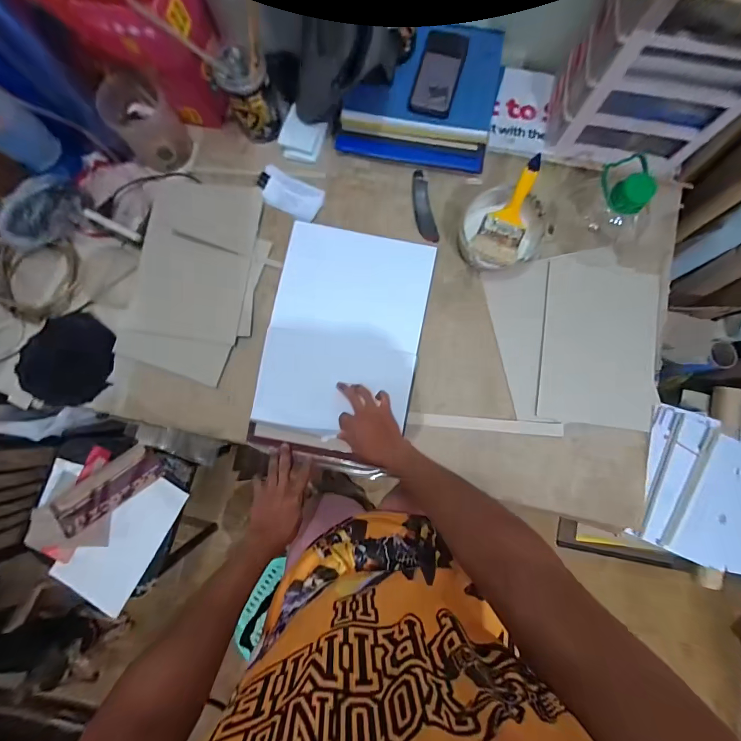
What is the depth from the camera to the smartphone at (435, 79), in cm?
65.5
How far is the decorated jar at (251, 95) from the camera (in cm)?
63.9
